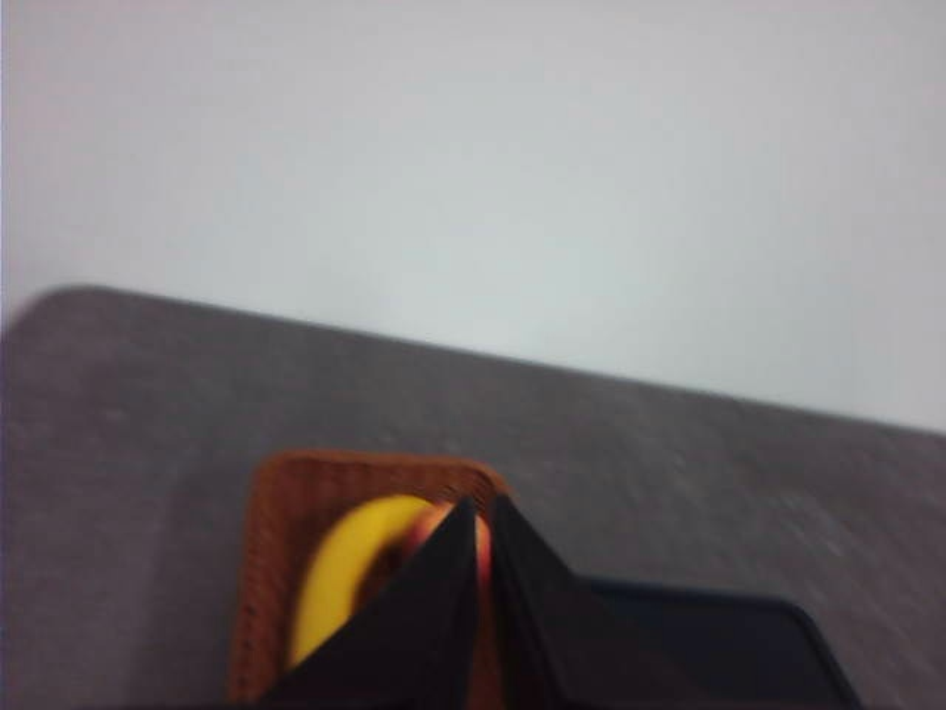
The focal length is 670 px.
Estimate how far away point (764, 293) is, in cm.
86.6
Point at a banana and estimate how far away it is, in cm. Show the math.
Position in the image: (379, 524)
Endpoints: (314, 553), (359, 586)
Size in pixels = sqrt((359 - 314)**2 + (586 - 553)**2) = 56 px
Actual size ~ 4.0 cm
Distance from the camera = focal length * actual size / size in pixels = 670 * 4.0 / 56 = 47.9 cm
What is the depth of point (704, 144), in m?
0.75
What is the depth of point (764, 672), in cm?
53.9
